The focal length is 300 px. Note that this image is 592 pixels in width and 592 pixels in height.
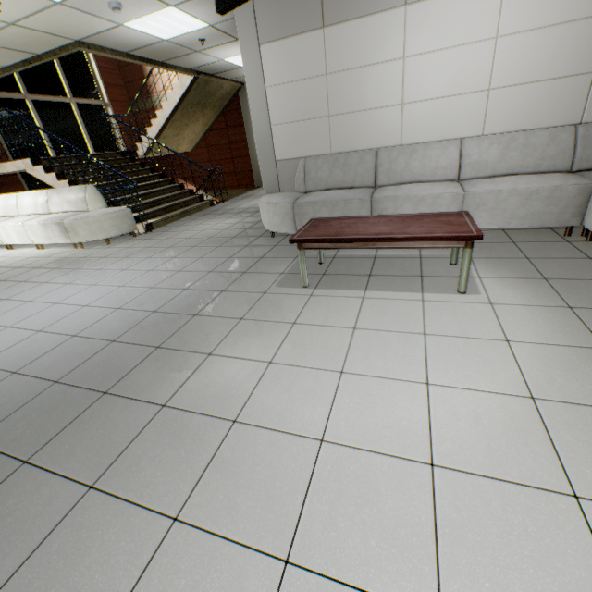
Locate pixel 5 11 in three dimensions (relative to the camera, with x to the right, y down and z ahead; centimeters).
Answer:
(-377, -368, 383)

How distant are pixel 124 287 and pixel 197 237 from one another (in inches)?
82.7

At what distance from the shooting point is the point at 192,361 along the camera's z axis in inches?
85.8

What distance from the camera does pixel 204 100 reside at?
358 inches

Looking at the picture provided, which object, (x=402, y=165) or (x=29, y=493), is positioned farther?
(x=402, y=165)

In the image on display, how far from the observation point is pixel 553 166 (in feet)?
11.6

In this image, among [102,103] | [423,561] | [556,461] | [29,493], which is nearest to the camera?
[423,561]

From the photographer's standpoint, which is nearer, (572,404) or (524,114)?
(572,404)

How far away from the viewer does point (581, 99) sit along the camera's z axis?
3.40m

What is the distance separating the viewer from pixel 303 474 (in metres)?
1.33

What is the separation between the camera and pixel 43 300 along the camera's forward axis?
3648 mm

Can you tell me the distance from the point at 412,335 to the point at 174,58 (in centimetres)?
788

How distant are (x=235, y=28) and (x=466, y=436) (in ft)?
23.1

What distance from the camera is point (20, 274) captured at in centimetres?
480

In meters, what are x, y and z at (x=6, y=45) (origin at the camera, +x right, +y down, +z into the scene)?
(-4.68, -4.05, 4.79)

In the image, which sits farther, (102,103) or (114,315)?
(102,103)

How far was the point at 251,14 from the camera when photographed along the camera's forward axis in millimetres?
4012

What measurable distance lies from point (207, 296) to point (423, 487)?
8.34 ft

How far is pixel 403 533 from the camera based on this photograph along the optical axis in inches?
43.1

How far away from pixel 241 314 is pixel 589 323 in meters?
2.59

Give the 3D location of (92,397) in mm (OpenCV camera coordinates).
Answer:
(-1356, 673, 1968)

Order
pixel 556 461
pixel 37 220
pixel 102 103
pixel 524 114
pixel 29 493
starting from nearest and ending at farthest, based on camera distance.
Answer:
1. pixel 556 461
2. pixel 29 493
3. pixel 524 114
4. pixel 37 220
5. pixel 102 103

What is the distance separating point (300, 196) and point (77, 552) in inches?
167
